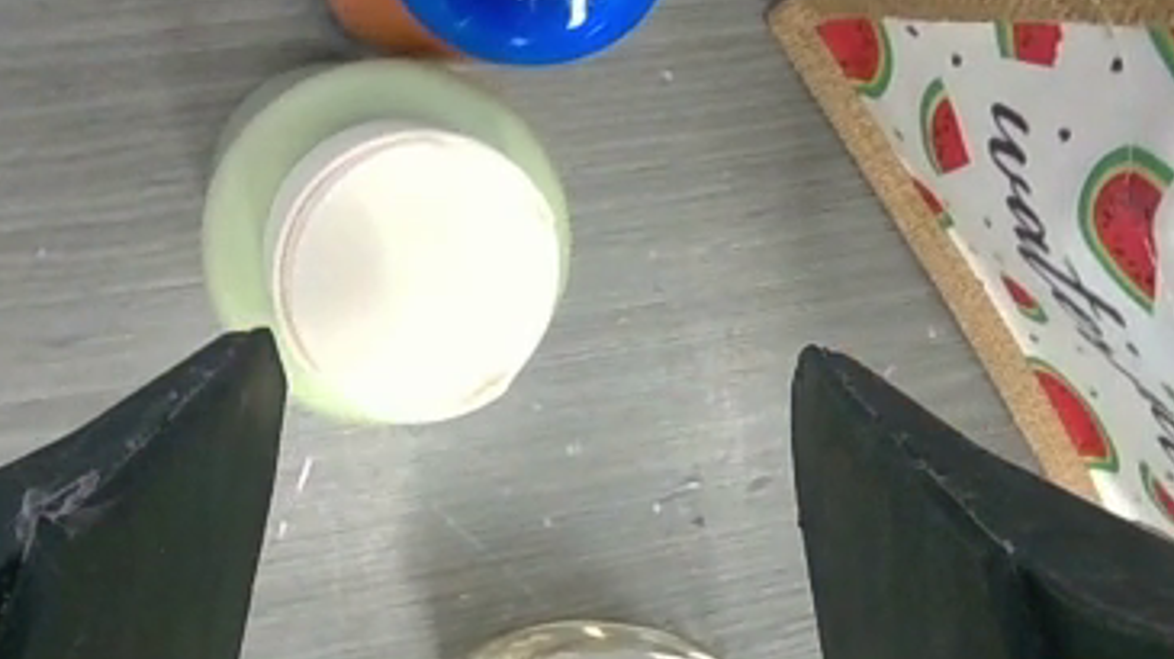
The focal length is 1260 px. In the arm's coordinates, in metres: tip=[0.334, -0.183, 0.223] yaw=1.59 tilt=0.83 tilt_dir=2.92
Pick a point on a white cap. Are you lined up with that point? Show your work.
White cap: pixel (416, 252)
Where the gripper would land, going straight down: (451, 304)
Gap right in the image ≈ -0.006 m
Gap up in the image ≈ 0.009 m
Image right, in the arm's axes = (cos(yaw), sin(yaw)) = (cos(1.59), sin(1.59)) = (-0.019, 1.000)
Image up, in the arm's axes = (-sin(yaw), cos(yaw)) = (-1.000, -0.019)
Move = gap right * image right + gap up * image up = -0.006 * (-0.019, 1.000) + 0.009 * (-1.000, -0.019) = (-0.009, -0.006) m
Target = tip + move = (0.334, -0.183) + (-0.009, -0.006) = (0.325, -0.189) m
Length of the move = sqrt((-0.009)^2 + (-0.006)^2) = 0.011 m
Lined up (within 0.02 m)? 0.011 < 0.02, so yes
